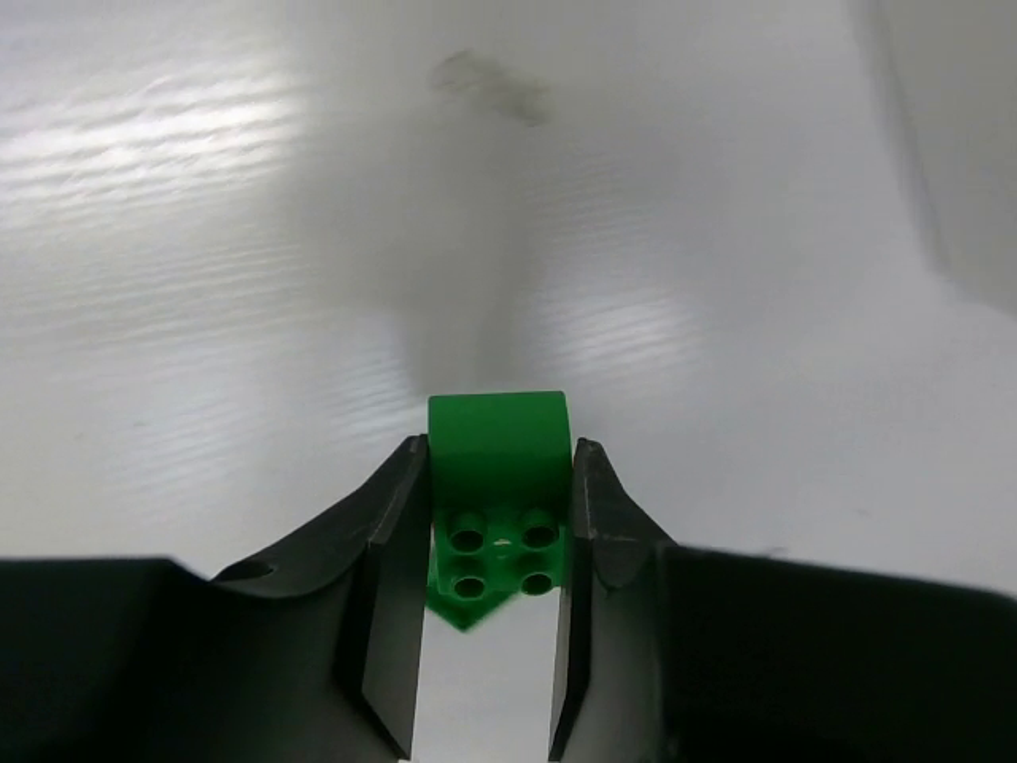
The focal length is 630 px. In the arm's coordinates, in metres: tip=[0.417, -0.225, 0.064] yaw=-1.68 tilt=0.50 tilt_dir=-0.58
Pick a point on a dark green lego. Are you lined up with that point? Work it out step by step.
Dark green lego: at (499, 445)
Where the gripper would land: (453, 380)
Offset right in the image ≈ 0.001 m
Offset up in the image ≈ 0.010 m (measured in the arm's xy plane; from this camera angle, the point appears below the landing spot)
Image right, in the arm's axes = (cos(yaw), sin(yaw)) = (cos(-1.68), sin(-1.68)) = (-0.109, -0.994)
Image up, in the arm's axes = (-sin(yaw), cos(yaw)) = (0.994, -0.109)
Move = offset right × image right + offset up × image up = 0.001 × (-0.109, -0.994) + 0.010 × (0.994, -0.109) = (0.010, -0.002) m
New position = tip + move = (0.417, -0.225) + (0.010, -0.002) = (0.427, -0.227) m
Distance to move = √(0.010² + (-0.002)²) = 0.010 m
Lined up (within 0.02 m)? 0.010 < 0.02, so yes
